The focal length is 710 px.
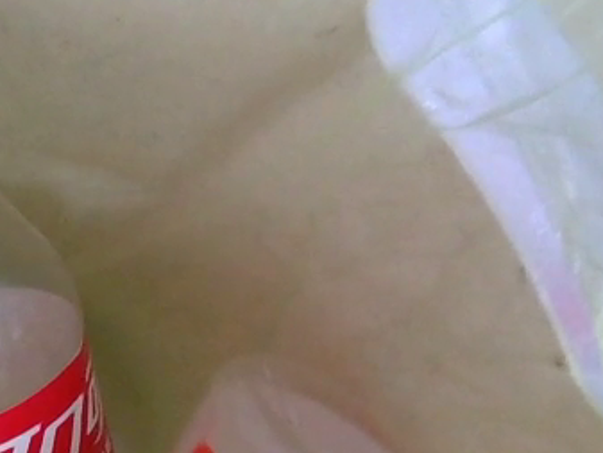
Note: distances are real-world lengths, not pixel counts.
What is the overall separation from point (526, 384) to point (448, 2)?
6.9 cm

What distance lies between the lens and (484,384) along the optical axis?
14.1 cm

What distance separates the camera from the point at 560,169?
108mm

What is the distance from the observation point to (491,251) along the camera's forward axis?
0.126 meters

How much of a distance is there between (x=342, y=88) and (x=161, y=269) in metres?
0.095

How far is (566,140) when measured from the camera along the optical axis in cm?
10.6

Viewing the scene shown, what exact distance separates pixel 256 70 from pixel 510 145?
0.050 m

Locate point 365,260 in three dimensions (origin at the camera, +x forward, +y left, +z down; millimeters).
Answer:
(152, -13, 7)

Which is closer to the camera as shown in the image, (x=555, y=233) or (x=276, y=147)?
(x=555, y=233)

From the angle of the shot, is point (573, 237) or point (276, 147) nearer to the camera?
point (573, 237)

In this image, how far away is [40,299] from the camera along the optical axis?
0.505 ft

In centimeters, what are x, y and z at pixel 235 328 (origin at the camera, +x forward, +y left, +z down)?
(19.8, 1.9, 2.9)

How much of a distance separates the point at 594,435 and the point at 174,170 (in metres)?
0.106

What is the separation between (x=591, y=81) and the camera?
0.100 meters

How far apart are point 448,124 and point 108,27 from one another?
2.68 inches

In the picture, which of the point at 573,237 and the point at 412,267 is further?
the point at 412,267

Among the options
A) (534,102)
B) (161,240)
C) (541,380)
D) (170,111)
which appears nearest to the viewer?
(534,102)

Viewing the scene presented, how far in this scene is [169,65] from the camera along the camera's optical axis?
14.2 cm

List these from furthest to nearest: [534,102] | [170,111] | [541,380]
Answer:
[170,111] → [541,380] → [534,102]

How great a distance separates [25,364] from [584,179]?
0.371ft

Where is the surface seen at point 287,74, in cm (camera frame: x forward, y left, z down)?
(13.3, 0.3, -2.8)

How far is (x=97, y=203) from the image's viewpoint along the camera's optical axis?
0.622 ft

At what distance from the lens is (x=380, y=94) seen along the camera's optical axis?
0.125 meters
